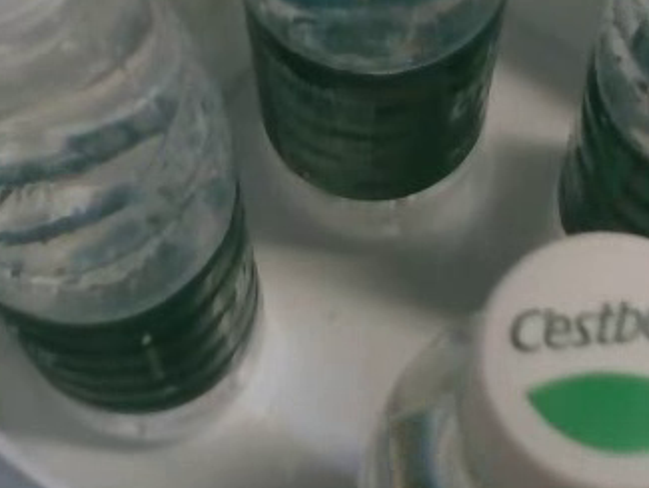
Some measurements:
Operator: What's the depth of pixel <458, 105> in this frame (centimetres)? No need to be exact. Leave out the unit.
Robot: 29
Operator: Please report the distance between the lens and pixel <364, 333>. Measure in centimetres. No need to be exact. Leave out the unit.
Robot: 34
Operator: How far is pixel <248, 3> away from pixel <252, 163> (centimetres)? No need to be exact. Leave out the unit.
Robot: 10
